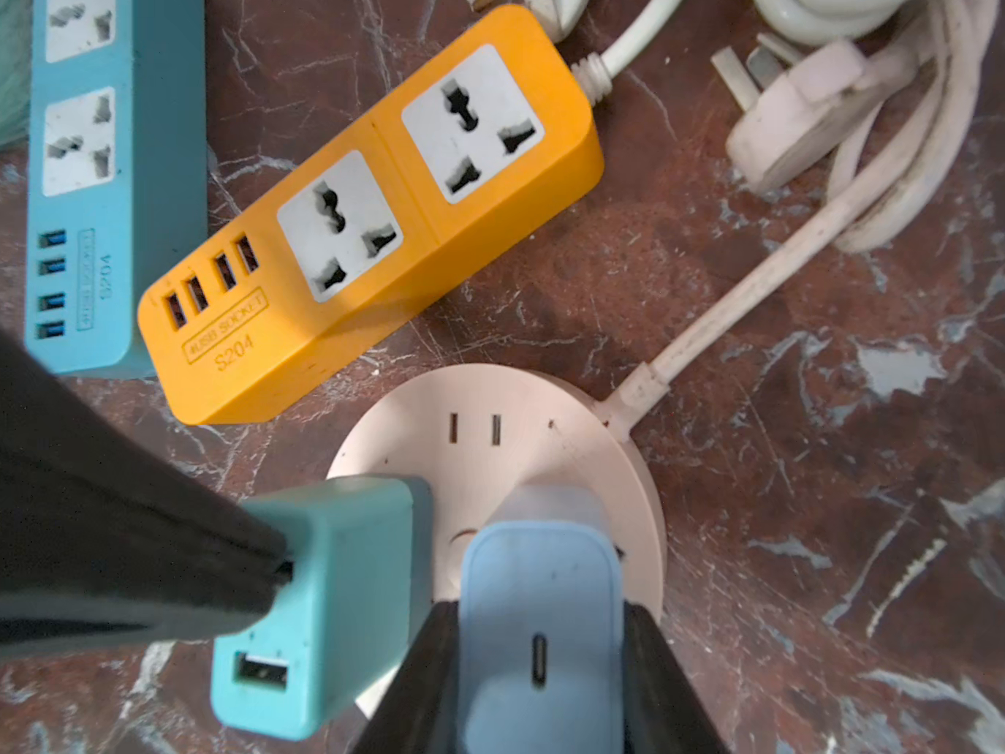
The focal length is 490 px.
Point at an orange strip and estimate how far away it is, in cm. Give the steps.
Location: (381, 218)
Endpoints: (158, 379), (573, 77)
Size in the image = √((573 - 158)² + (379 - 77)²) = 513 px
Physical size ≈ 15.8 cm
Depth = focal length · physical size / size in the image = 490 · 15.8 / 513 = 15.1 cm
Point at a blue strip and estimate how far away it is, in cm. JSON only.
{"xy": [109, 151], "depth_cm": 17.7}
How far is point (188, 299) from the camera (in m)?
0.162
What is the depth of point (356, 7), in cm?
19.4
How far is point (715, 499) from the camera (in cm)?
14.9
